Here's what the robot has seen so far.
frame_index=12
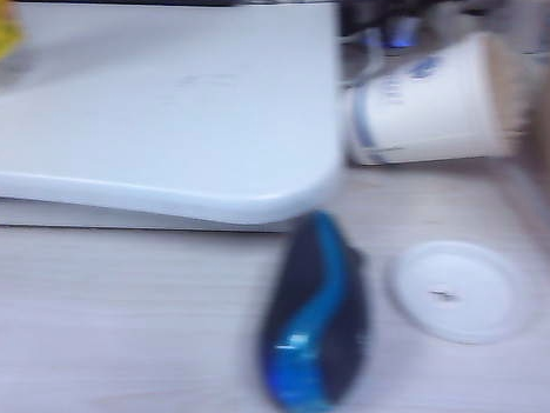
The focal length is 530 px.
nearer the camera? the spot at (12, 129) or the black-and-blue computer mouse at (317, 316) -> The black-and-blue computer mouse at (317, 316).
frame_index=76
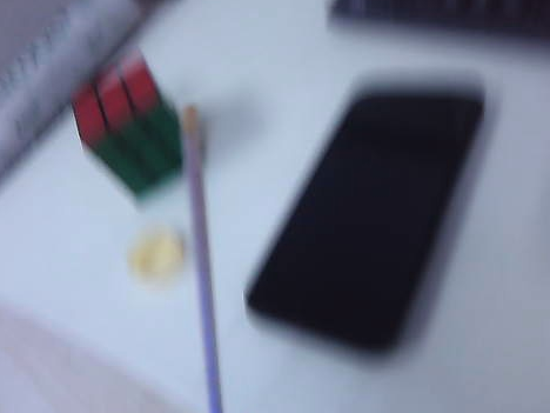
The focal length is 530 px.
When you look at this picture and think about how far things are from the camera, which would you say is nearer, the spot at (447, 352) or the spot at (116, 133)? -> The spot at (447, 352).
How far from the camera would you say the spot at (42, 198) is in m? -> Roughly 0.426 metres.
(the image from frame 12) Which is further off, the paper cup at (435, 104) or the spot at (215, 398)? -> The paper cup at (435, 104).
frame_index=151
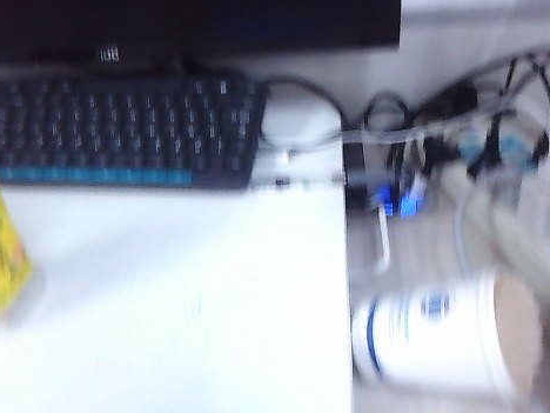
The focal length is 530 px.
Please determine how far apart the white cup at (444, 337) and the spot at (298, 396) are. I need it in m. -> Roughly 0.088 metres.
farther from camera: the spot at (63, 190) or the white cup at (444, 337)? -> The spot at (63, 190).
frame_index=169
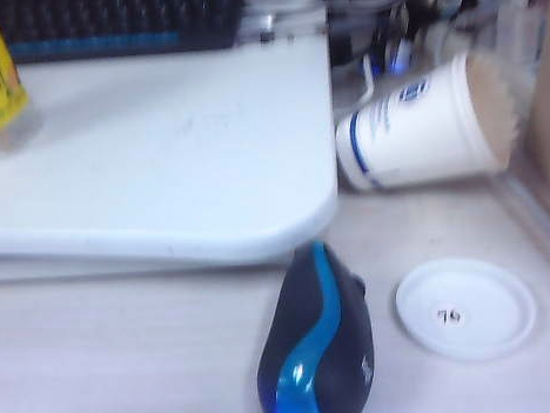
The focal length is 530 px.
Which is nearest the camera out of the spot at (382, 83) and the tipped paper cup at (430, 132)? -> The tipped paper cup at (430, 132).
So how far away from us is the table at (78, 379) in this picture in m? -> Roughly 0.278 metres.
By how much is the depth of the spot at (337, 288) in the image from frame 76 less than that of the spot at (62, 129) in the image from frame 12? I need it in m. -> 0.061 metres.
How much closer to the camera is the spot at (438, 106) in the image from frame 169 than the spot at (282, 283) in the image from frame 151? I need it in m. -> 0.056 metres.
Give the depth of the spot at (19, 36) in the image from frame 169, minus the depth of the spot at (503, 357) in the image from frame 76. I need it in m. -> 0.298 metres.
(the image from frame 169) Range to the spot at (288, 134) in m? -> Roughly 0.341 metres.
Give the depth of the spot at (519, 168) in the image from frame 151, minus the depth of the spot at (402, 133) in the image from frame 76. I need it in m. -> 0.143 metres.
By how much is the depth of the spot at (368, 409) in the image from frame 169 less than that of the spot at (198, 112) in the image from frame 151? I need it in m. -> 0.261 metres.
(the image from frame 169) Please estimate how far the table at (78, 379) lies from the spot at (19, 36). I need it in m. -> Roughly 0.370 metres.
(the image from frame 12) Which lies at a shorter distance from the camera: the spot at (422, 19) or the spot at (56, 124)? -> The spot at (56, 124).
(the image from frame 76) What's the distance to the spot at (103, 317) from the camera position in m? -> Roughly 0.321 metres.
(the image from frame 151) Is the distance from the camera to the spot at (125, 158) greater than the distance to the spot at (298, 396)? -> Yes.
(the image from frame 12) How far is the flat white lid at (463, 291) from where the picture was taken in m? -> Roughly 0.280 metres.
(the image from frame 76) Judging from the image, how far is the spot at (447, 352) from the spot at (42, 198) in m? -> Roughly 0.333 metres.
